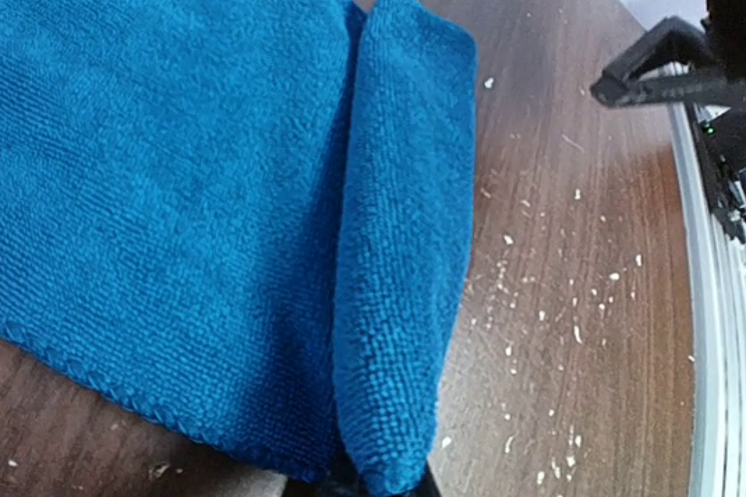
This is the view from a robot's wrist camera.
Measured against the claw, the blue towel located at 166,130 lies left.
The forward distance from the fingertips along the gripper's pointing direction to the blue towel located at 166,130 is 0.032 m.
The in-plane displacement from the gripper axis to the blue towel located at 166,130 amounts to 0.048 m to the left and 0.060 m up.
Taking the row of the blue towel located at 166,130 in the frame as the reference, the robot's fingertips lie below it.
